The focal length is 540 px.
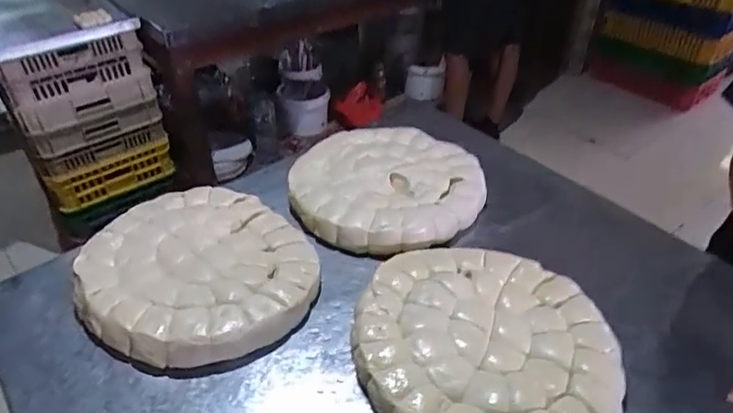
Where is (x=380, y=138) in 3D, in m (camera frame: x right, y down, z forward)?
(0.027, -0.127, 1.015)

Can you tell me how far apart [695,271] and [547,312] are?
325 mm

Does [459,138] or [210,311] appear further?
[459,138]

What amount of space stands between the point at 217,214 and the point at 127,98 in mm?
1180

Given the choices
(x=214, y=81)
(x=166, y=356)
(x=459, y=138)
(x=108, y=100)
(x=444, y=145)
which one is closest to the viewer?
(x=166, y=356)

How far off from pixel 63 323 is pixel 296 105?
1.795m

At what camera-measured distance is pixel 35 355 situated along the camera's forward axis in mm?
684

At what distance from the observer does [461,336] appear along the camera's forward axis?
666 mm

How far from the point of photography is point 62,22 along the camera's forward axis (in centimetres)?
165.1

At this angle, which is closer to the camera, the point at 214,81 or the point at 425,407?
the point at 425,407

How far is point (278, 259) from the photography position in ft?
2.550

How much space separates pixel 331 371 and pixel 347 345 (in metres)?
0.039

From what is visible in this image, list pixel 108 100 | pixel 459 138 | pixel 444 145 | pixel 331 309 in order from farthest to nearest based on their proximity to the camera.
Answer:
pixel 108 100 > pixel 459 138 > pixel 444 145 > pixel 331 309

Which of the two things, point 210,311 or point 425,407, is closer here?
point 425,407

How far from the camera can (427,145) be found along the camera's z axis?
40.55 inches

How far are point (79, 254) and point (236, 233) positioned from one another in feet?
0.721

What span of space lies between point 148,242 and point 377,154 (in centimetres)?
40.7

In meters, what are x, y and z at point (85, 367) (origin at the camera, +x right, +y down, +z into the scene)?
(-0.350, 0.201, 0.673)

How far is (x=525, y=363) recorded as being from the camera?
24.88 inches

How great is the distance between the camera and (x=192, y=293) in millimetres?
711

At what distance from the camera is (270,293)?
71.2 cm

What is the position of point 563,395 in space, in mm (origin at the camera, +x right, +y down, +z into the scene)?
(215, 206, 590)

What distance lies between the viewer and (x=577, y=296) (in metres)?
0.722
